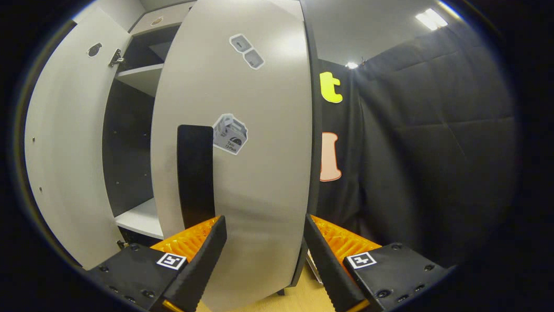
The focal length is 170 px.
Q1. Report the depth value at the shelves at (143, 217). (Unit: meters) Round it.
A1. Depth: 0.35 m.

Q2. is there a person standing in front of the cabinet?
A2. no, nobody's in view

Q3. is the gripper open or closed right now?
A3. the gripper is open, with a wide gap between its two fingers.

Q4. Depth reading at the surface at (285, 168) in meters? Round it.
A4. Depth: 0.27 m.

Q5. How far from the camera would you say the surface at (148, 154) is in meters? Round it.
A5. The surface at (148, 154) sits about 0.49 m away.

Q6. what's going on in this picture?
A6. a gripper with black and orange fingers is in front of a pale cabinet with a black handle on its door, and a dark cloth hangs off to the right.

